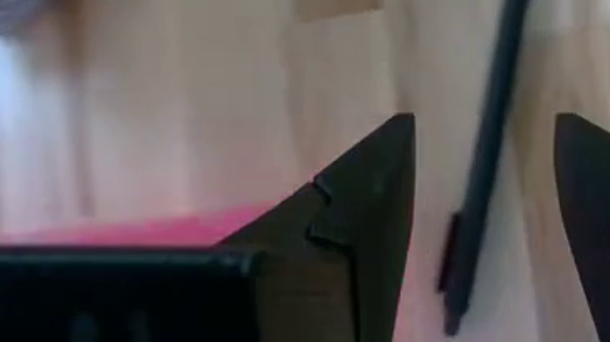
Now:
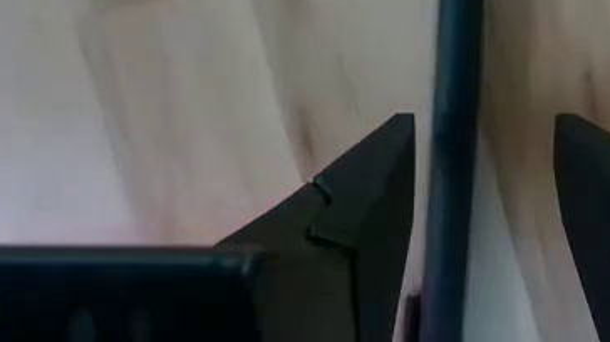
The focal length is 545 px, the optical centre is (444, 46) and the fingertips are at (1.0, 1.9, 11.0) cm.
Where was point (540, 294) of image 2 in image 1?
[534, 238]
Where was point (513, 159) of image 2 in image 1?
[526, 149]
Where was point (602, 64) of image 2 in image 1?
[584, 99]
